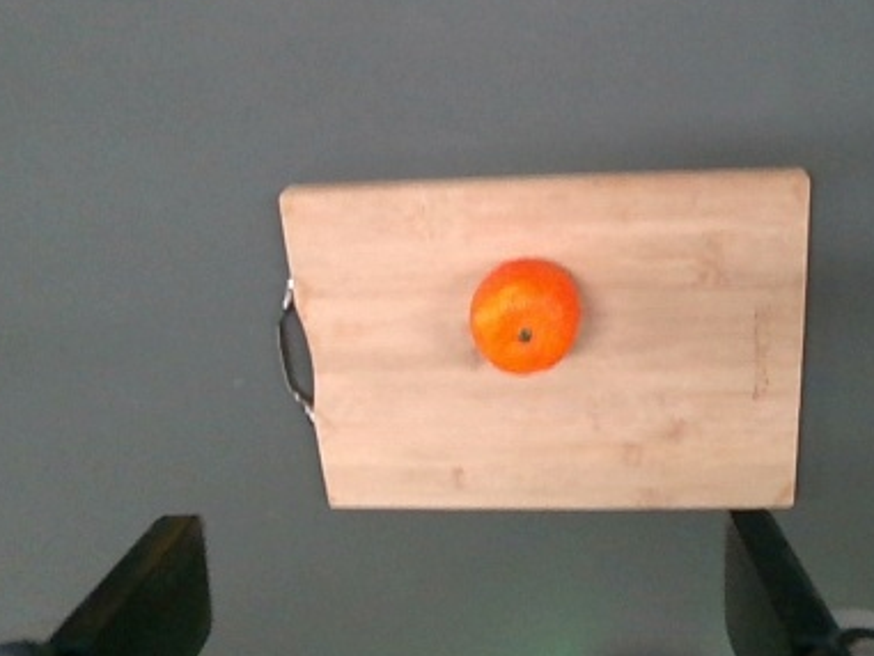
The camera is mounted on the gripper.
- how far ahead of the gripper tips is the orange along its axis
[A] 13.7cm
[B] 35.6cm
[C] 22.1cm
[D] 8.5cm
- [B]
- Measure the gap from the fingertips to the wooden cutting board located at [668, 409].
[A] 21.7cm
[B] 44.5cm
- [B]
- Operator check: the orange left or right of TCP?
[A] right
[B] left
- [A]
